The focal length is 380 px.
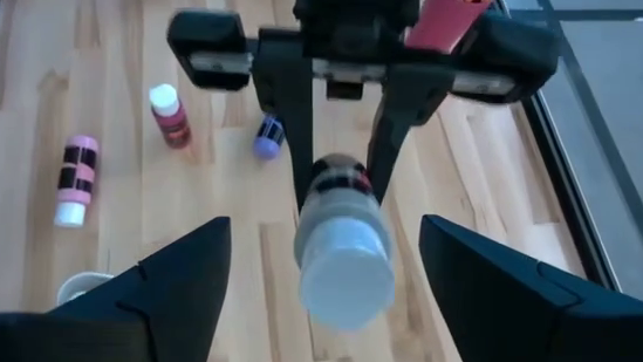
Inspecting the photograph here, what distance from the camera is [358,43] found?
0.616 ft

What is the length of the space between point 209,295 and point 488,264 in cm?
6.0

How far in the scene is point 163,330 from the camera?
0.063 meters

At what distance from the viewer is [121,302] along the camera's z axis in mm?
59

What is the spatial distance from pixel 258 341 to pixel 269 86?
30.9cm

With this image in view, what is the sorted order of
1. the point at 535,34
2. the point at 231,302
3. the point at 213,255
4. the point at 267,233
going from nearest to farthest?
the point at 213,255, the point at 535,34, the point at 231,302, the point at 267,233

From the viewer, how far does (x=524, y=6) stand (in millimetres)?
1888

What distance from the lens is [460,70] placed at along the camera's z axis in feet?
0.654

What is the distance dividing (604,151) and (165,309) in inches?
79.62

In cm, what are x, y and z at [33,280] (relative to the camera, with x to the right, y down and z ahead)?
(-30.3, 10.5, 38.3)

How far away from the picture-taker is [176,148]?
17.91 inches

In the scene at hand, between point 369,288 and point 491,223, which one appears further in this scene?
point 491,223

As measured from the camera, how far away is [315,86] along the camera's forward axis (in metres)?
0.525

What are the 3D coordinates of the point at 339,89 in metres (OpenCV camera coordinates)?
(0.010, -0.053, 0.219)

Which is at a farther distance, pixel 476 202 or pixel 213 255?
pixel 476 202

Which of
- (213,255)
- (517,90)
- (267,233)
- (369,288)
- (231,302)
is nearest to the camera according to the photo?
(213,255)

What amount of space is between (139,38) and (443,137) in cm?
43.9

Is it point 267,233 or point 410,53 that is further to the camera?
point 267,233

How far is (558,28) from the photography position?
187.8cm

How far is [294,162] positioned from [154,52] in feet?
1.361

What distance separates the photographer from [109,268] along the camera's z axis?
40.1cm

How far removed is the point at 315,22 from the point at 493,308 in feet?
0.509

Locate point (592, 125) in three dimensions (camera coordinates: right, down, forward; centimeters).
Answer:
(117.1, -24.0, 170.4)
